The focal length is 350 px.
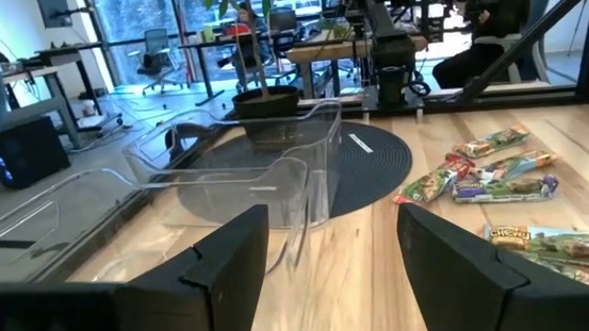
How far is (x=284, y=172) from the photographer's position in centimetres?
33.9

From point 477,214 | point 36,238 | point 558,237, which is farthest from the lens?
point 477,214

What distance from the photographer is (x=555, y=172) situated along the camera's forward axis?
43.5 cm

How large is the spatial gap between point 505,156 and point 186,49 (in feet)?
16.385

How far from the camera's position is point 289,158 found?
0.325 meters

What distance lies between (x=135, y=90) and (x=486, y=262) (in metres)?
5.736

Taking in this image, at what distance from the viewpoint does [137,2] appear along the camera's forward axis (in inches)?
184.50

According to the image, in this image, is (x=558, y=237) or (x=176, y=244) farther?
(x=176, y=244)

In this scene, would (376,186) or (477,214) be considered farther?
(376,186)

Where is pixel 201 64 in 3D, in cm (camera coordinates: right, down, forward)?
(-128.3, -140.7, 479.9)

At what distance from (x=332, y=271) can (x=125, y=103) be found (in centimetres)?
528.2

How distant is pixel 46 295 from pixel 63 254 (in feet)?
1.420

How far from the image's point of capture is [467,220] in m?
0.373

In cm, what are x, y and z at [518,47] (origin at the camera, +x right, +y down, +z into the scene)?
(41.9, -22.2, 62.6)

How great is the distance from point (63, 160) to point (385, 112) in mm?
3534

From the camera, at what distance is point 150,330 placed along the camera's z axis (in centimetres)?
4.3

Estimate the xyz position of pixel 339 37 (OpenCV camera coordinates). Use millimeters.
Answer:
(268, -762, 2035)

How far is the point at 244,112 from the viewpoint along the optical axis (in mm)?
603

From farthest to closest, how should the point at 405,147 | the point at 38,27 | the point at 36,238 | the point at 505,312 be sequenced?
1. the point at 38,27
2. the point at 405,147
3. the point at 36,238
4. the point at 505,312

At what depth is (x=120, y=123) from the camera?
4.259 meters

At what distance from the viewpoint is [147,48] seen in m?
4.878

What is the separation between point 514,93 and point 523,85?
0.054 metres

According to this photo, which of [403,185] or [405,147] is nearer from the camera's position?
[403,185]
